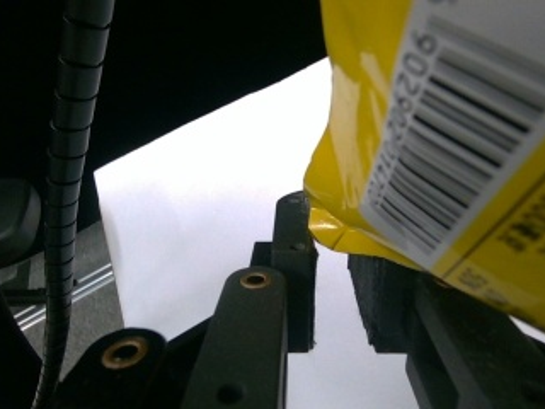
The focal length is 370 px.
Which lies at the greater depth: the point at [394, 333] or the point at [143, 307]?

The point at [143, 307]

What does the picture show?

A black gripper is at the edge of a shiny yellow package with a barcode, above a white surface.

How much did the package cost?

Can't tell from the photo.

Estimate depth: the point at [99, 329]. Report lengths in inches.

45.1 inches

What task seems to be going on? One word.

Grasping

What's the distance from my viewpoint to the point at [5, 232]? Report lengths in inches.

9.3 inches

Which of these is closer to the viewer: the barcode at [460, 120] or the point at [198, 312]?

The barcode at [460, 120]

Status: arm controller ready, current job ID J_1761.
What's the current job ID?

The current job ID is J_1761.

